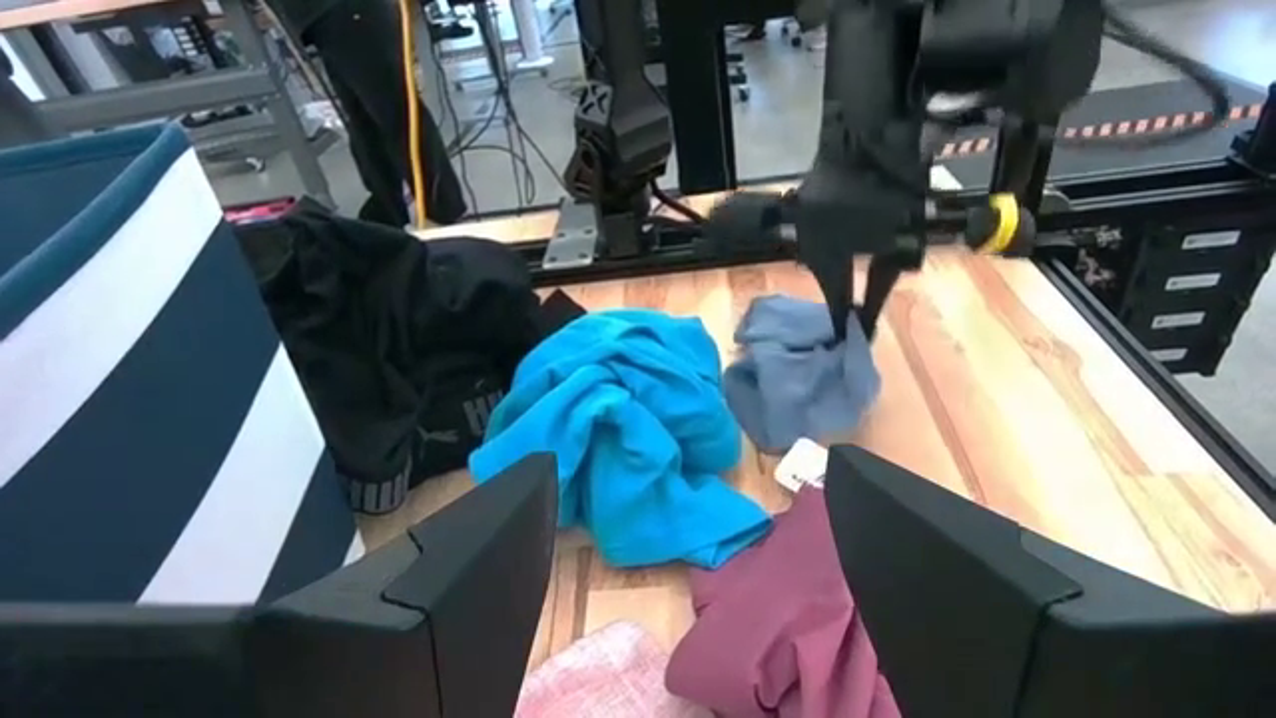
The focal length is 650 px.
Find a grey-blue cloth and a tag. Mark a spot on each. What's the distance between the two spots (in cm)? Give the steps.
Grey-blue cloth: pixel (798, 379), depth ≈ 42.4 cm
Tag: pixel (798, 463), depth ≈ 41.1 cm
Difference in the image plane ≈ 5.3 cm
Depth difference = 42.4 − 41.1 = 1.3 cm
Straight-line distance = √(difference in the image plane² + depth difference²) = √(5.3² + 1.3²) = 5.5 cm
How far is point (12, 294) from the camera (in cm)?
16.5
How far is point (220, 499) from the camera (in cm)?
25.2
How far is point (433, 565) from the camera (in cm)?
6.5
